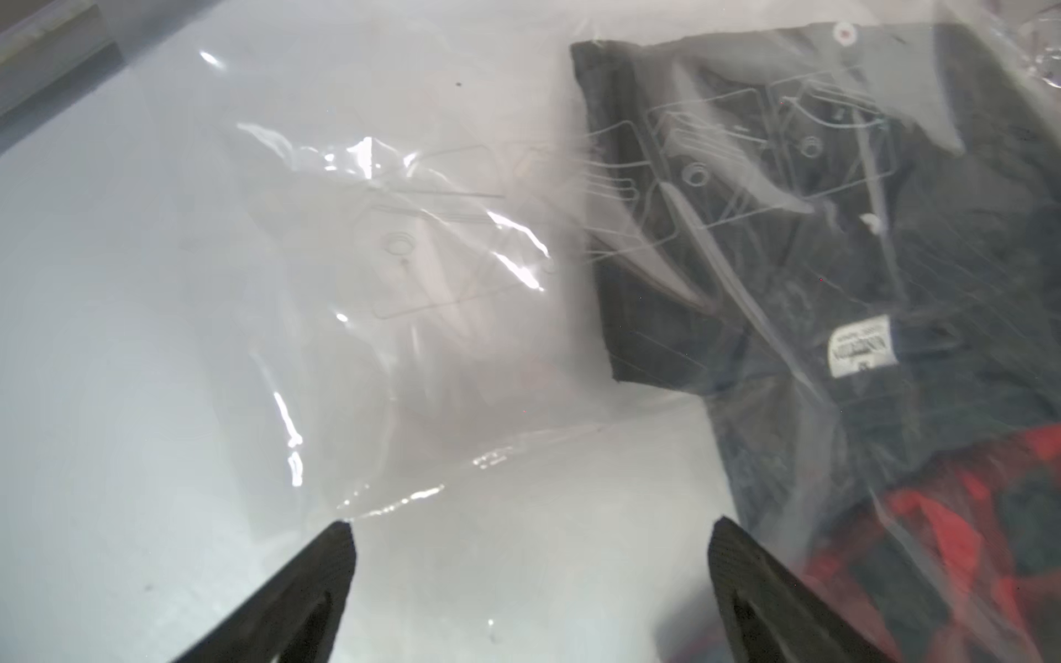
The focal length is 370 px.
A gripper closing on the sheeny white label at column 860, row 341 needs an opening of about 2 centimeters.
